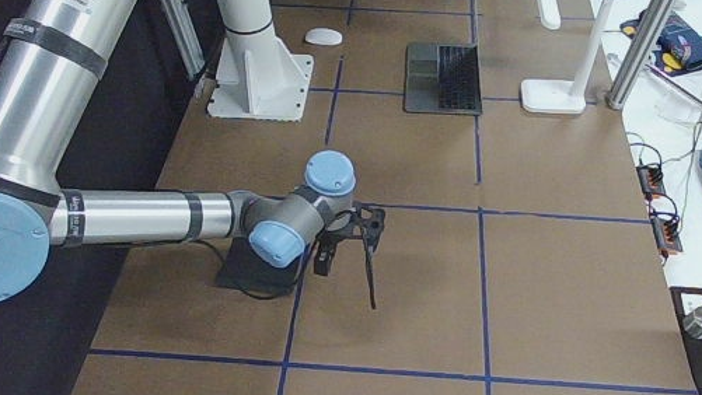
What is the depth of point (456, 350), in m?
1.039
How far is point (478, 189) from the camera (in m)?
1.274
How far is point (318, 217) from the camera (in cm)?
79.7
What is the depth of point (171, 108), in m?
1.563
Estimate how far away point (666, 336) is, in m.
1.057
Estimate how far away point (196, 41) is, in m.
1.376
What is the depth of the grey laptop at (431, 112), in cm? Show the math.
Real size ≈ 14.4 cm
Opposite edges: (405, 111), (457, 112)
Size in the image = √((457 - 405)² + (112 - 111)²) = 52 px
Focal length ≈ 520 px
Depth = focal length · real size / size in the image = 520 · 14.4 / 52 = 144.0 cm
